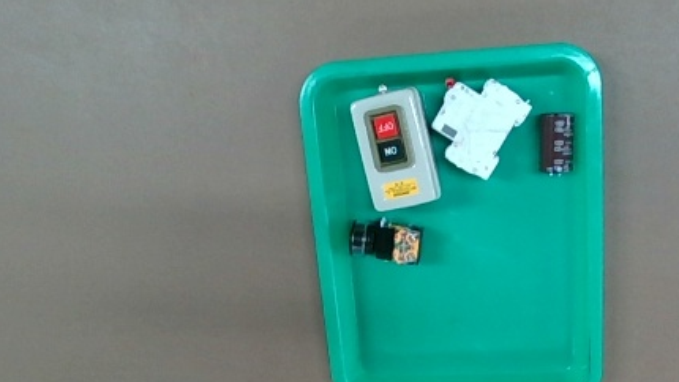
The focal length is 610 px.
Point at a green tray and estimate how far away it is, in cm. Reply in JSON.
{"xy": [493, 322], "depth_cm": 60.6}
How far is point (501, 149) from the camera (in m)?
0.557
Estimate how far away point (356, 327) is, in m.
0.619
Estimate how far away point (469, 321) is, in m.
0.609
